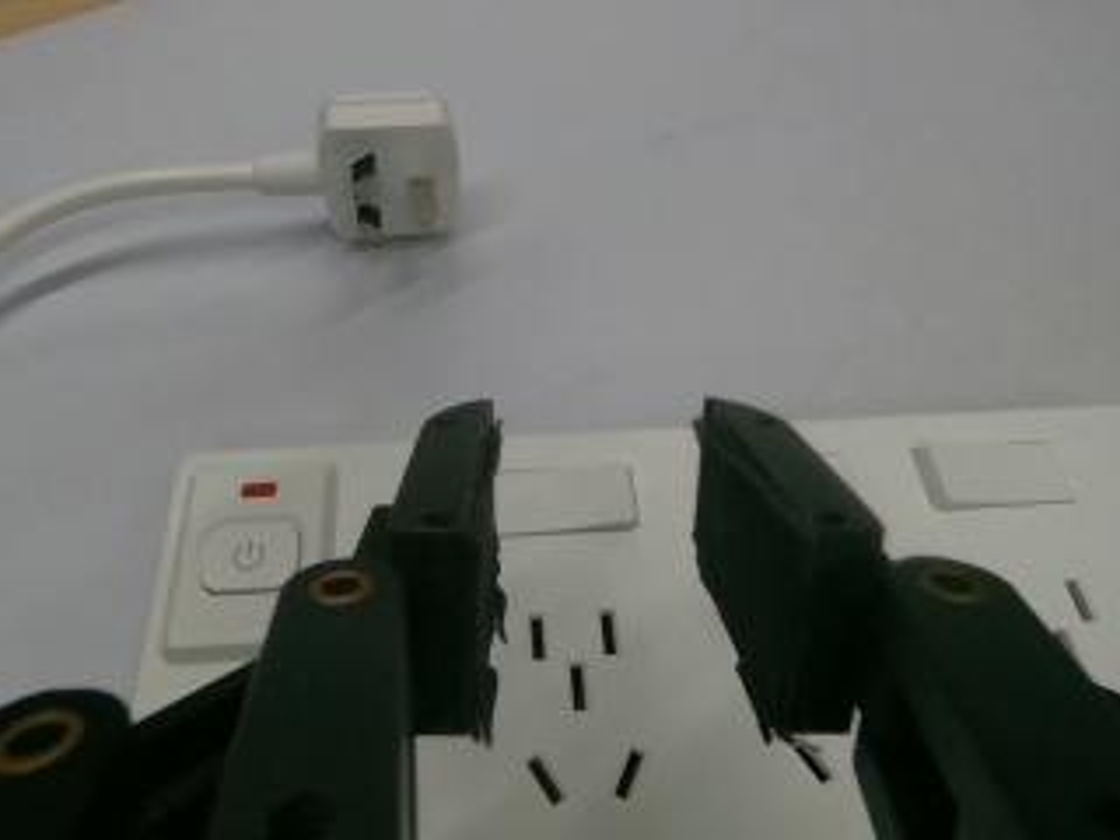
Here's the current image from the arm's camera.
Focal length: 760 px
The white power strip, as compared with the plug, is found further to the right in the image.
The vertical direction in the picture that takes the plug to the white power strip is down.
